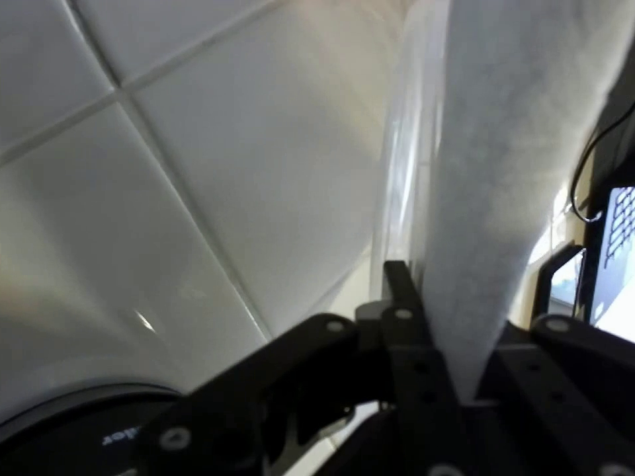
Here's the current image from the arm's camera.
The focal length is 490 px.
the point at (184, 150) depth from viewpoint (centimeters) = 20
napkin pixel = (510, 153)
